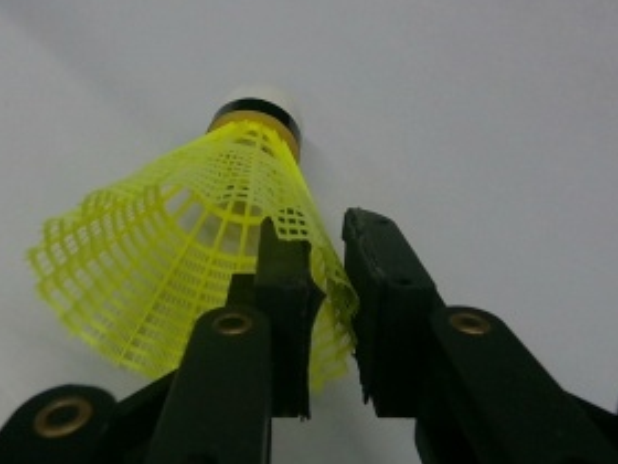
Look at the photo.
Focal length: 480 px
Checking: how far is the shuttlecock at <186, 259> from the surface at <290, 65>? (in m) 0.10m
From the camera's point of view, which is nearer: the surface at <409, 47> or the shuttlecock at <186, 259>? the shuttlecock at <186, 259>
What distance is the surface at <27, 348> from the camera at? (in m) 0.11m
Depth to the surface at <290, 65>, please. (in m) 0.17m
